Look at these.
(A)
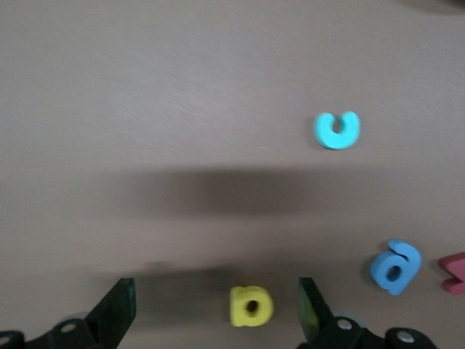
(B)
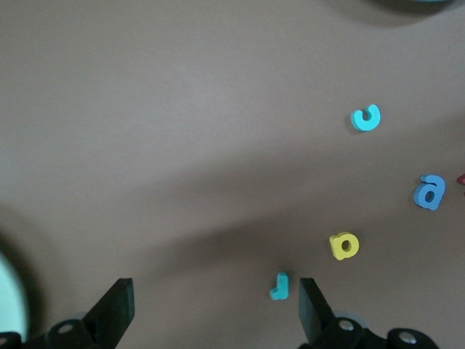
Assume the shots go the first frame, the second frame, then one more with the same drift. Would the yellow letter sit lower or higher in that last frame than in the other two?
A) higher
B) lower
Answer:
A
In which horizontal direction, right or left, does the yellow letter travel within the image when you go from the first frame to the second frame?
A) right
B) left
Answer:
A
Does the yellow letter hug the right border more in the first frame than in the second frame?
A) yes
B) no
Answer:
B
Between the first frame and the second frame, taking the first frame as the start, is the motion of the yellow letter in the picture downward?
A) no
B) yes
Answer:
A
